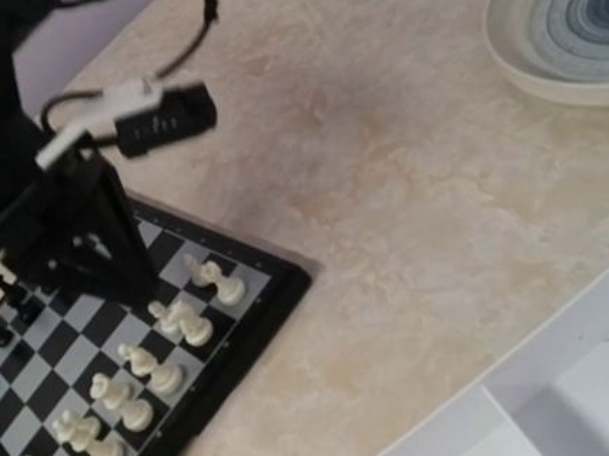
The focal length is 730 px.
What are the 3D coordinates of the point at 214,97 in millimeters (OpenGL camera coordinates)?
(-79, 116, -640)

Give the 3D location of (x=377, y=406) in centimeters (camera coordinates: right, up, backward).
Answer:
(3.6, -8.8, -35.3)

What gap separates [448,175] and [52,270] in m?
0.234

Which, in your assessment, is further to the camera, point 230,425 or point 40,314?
point 40,314

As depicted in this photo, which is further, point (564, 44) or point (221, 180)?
point (221, 180)

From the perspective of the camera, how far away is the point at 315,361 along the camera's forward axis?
1.285 ft

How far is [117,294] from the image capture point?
0.411 meters

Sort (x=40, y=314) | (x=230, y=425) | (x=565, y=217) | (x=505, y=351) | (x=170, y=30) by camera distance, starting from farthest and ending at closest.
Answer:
(x=170, y=30) → (x=40, y=314) → (x=230, y=425) → (x=565, y=217) → (x=505, y=351)

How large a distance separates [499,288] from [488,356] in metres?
0.038

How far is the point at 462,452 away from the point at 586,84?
0.662ft

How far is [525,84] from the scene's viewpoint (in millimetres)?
408

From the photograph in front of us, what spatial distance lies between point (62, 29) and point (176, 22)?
0.626 ft

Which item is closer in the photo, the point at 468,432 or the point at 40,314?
the point at 468,432

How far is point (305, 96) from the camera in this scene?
22.08 inches

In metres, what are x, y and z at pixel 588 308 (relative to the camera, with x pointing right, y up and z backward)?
(0.118, -0.033, -0.294)

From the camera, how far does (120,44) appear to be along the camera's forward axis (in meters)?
0.864

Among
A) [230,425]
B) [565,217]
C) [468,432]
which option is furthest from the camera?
[230,425]

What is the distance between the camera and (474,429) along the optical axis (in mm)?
306

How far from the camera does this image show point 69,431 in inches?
14.80

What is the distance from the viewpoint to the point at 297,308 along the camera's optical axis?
16.67 inches

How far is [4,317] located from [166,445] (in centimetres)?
25.0

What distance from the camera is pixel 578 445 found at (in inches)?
11.34

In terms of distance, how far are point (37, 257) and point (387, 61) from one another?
29.1 centimetres
